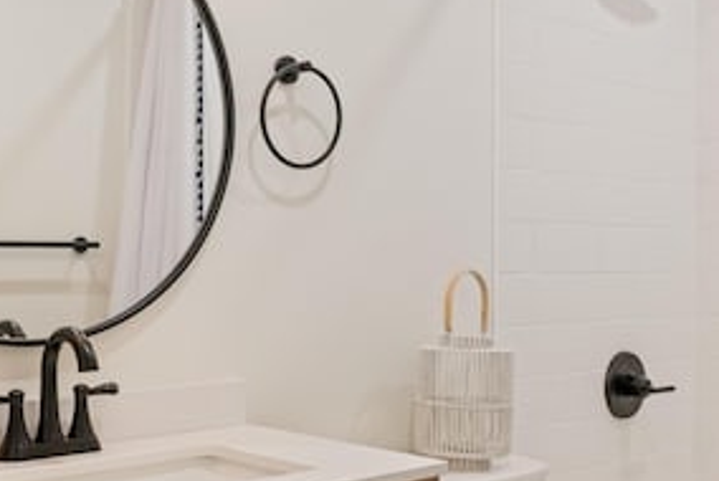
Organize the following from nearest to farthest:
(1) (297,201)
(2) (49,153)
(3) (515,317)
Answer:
(2) (49,153) < (1) (297,201) < (3) (515,317)

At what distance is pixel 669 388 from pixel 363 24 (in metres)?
1.26

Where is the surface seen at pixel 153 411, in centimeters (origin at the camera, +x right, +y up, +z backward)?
(-35, -29, -179)

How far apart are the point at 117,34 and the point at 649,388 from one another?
64.8 inches

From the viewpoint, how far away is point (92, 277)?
5.75 ft

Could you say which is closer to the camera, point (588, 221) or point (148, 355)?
point (148, 355)

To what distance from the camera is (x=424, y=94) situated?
2.28m

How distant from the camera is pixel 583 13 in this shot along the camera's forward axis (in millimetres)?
2640

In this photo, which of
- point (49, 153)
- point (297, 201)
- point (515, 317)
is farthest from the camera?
point (515, 317)

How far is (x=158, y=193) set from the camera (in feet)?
6.00

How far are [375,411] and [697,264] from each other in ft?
4.02

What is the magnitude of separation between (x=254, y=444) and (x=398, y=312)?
574 millimetres

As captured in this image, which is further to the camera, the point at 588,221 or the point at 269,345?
the point at 588,221

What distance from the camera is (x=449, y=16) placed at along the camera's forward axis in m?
2.33

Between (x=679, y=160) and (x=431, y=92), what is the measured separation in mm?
957

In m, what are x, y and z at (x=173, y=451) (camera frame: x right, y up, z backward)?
(-0.30, -0.35, -1.70)

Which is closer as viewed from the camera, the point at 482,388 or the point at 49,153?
the point at 49,153

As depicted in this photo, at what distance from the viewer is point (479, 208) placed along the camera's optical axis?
2.39 metres

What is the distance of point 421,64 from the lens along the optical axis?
7.46 feet

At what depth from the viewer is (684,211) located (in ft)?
9.56

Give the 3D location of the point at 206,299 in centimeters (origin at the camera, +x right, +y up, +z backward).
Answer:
(-28, -11, -189)

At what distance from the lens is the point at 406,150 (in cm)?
224

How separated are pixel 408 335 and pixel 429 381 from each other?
0.17 metres
